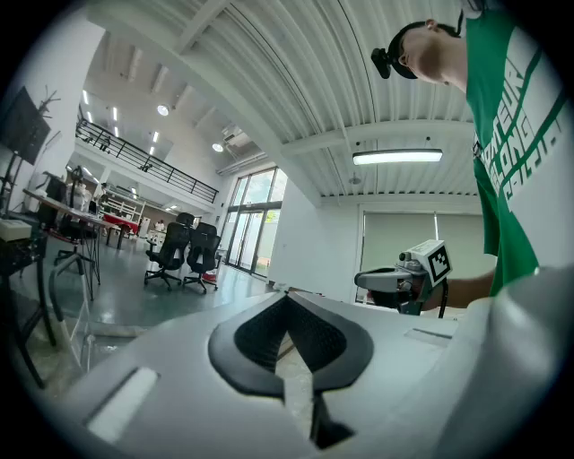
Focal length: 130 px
The point at <313, 105> from the point at <315, 154>, distance, in cm? Answer in JSON. Answer: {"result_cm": 89}
The long ceiling strip light at <396, 156> from the point at <345, 255>, distance, in cm? Answer in JSON. Answer: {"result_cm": 224}
The point at <181, 273> from the point at <237, 277>, distance, in cm? Answer in JSON. Answer: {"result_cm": 179}
The point at <221, 109> from the point at <381, 280>, distance, in cm? Answer in JSON. Answer: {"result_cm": 202}
camera to the point at <381, 280> distance pls
(Unit: cm) Answer in JSON. Answer: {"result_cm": 21}
